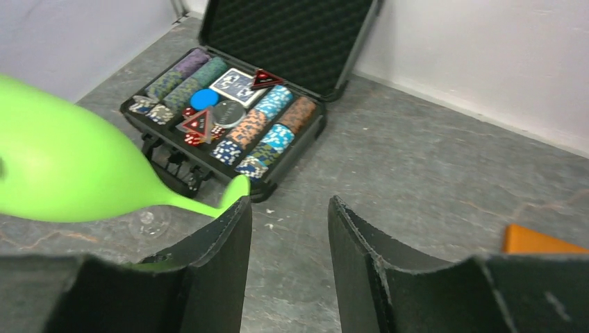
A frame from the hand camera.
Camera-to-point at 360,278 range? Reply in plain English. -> That's 0.074m.
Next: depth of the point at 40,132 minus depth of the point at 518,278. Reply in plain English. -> Roughly 0.135m farther from the camera.
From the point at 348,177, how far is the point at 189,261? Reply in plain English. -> Best guess: 0.446m.
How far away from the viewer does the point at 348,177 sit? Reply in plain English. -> The depth is 0.502m.
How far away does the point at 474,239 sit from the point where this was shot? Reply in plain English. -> Roughly 0.435m from the viewpoint.
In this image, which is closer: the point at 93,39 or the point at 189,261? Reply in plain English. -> Closer: the point at 189,261
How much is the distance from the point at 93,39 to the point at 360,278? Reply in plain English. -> Around 0.838m, point to point.
